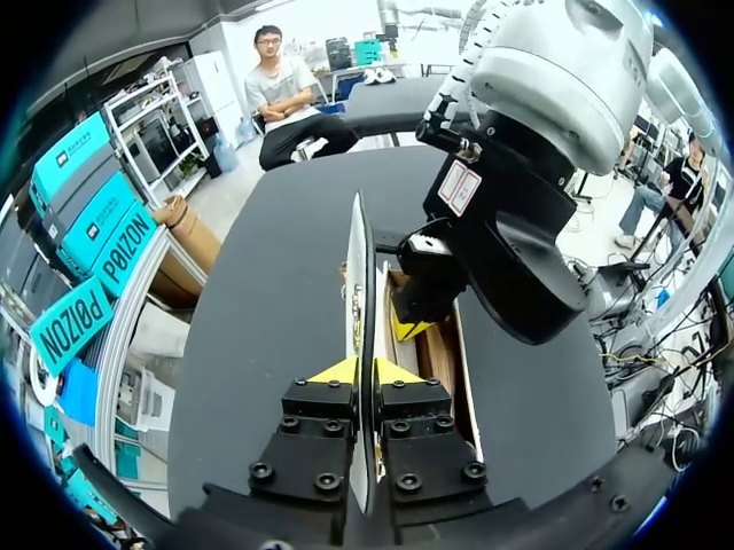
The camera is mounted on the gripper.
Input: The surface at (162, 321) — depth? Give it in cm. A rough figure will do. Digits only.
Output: 87
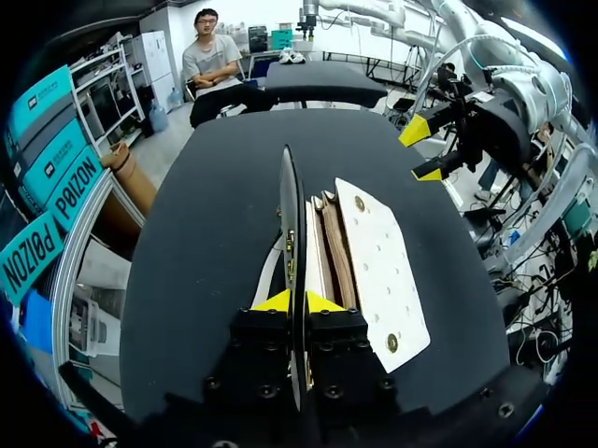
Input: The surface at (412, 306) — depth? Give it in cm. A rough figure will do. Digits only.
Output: 18
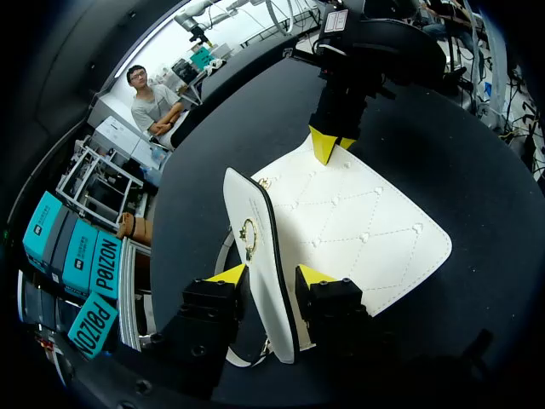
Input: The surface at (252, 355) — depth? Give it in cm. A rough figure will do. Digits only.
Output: 15
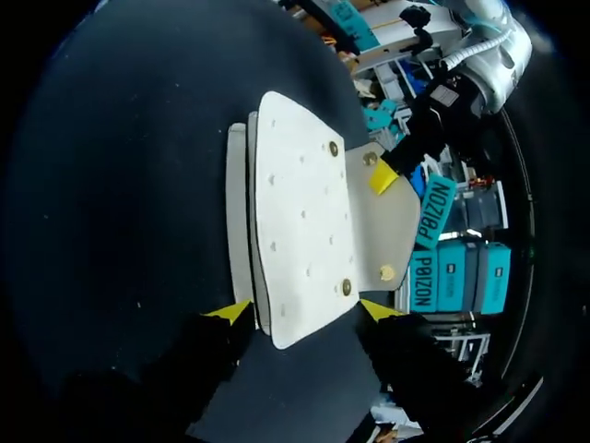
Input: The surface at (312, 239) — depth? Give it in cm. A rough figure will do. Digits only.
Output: 16
